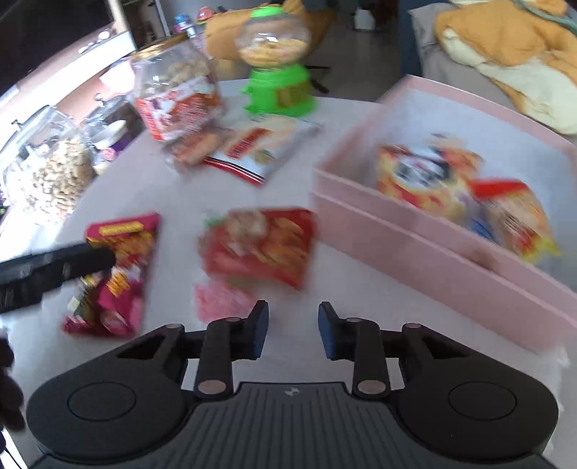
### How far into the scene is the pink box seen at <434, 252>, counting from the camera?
12.6 cm

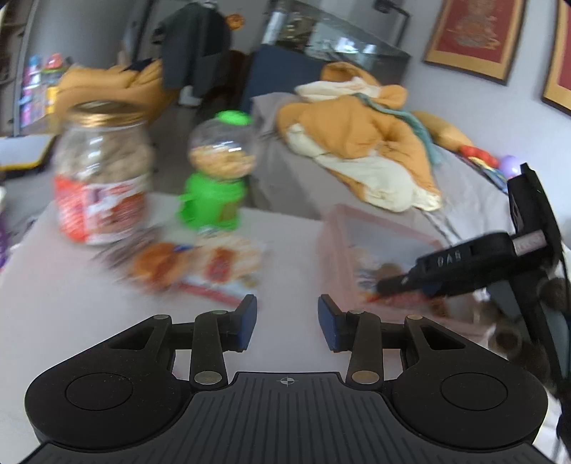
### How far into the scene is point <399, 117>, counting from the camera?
104.8 cm

